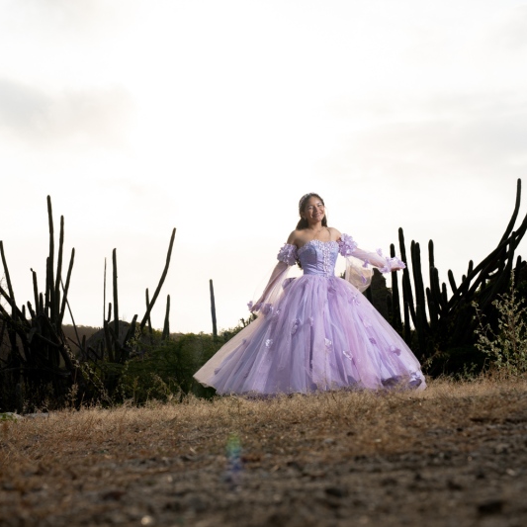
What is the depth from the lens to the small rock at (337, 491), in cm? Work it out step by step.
Opposite edges: (324, 488), (347, 494)
Real span across the line of sight ≈ 10.5 cm
Span in pixels = √((347 − 324)² + (494 − 488)²) = 24 px
Focal length ≈ 810 px
Distance = focal length × real span / span in pixels = 810 × 10.5 / 24 = 354.4 cm
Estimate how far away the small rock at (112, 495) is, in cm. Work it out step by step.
Opposite edges: (101, 495), (124, 495)
Real span across the line of sight ≈ 10.7 cm
Span in pixels = 124 − 101 = 23 px
Distance = focal length × real span / span in pixels = 810 × 10.7 / 23 = 376.8 cm
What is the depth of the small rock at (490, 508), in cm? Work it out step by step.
Opposite edges: (476, 509), (504, 504)
Real span across the line of sight ≈ 11.4 cm
Span in pixels = √((504 − 476)² + (509 − 504)²) = 28 px
Distance = focal length × real span / span in pixels = 810 × 11.4 / 28 = 329.8 cm
